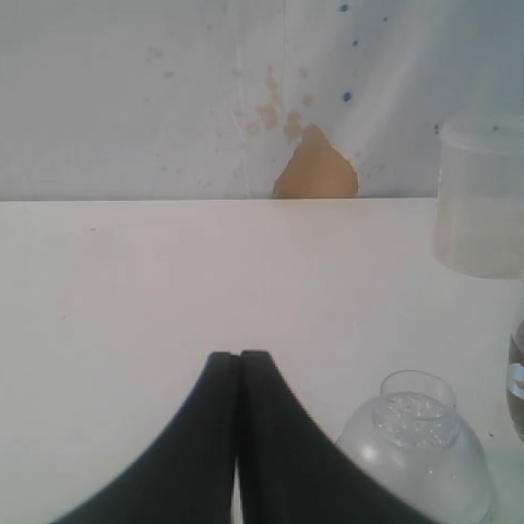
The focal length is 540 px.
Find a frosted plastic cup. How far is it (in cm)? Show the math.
Position in the image: (487, 190)
Edges: (480, 277), (502, 114)
Size in pixels = sqrt((502 - 480)^2 + (277 - 114)^2) = 164 px
True size: about 15.6 cm
Depth = focal length * true size / size in pixels = 540 * 15.6 / 164 = 51.4 cm
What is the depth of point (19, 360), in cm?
43.7
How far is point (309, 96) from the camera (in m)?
0.646
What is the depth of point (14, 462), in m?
0.346
